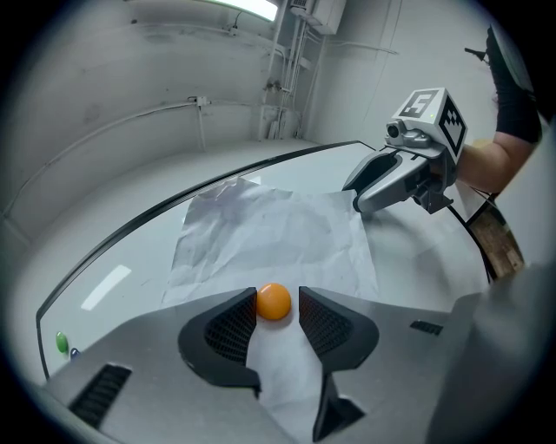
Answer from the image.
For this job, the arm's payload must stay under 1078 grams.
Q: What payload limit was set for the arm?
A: Under 1078 grams
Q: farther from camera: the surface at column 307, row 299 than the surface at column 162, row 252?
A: No
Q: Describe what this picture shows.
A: A wrist or hand-held gripper's view of a white table where its jaws are around a small orange ball-like object over a white sheet, while a second gripper near a person's arm is at the sheet's far edge.
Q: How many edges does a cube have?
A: Twelve edges
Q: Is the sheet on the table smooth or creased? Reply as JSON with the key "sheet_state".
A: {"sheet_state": "creased"}
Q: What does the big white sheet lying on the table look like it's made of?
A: It looks like it's made of paper.
